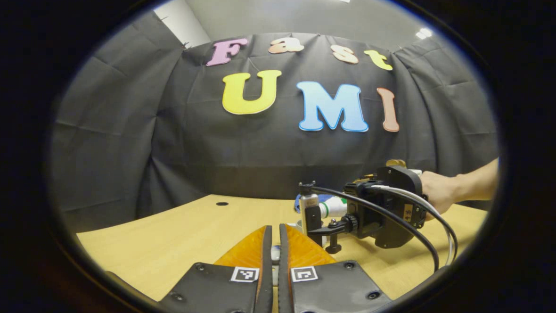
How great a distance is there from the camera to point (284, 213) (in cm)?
55.0

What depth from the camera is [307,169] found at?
0.722 meters

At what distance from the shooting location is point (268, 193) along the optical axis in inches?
29.58

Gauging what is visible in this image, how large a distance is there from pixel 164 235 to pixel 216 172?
499 mm

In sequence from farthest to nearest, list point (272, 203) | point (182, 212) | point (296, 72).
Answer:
1. point (296, 72)
2. point (272, 203)
3. point (182, 212)

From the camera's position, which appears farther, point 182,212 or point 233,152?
point 233,152

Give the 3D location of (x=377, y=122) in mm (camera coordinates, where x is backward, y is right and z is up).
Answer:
(-708, 574, 226)

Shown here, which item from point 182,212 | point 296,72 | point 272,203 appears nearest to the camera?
point 182,212

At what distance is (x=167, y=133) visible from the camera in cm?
71.9

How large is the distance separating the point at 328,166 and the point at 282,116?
0.366m

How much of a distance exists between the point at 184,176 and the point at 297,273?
2.900ft

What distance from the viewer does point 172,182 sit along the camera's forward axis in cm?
71.9

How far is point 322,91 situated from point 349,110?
0.634ft

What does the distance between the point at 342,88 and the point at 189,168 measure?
1.024 metres

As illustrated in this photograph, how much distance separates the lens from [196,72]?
78.9 cm

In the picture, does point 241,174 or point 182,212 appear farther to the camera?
point 241,174

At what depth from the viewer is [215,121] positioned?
0.750 meters

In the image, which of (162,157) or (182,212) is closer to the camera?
(182,212)

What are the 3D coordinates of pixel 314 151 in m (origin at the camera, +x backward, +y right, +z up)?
(-0.721, 0.177, 0.028)

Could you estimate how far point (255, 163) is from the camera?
2.405 ft

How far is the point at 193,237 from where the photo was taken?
30.3 centimetres

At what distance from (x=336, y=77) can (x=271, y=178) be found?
2.567 feet

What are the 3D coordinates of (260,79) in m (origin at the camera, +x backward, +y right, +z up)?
(-0.774, -0.096, 0.511)
